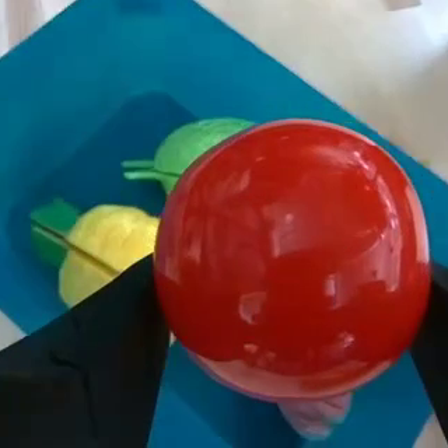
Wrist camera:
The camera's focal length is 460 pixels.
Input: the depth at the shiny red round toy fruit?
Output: 7.5 centimeters
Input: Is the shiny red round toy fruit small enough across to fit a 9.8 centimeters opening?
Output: yes
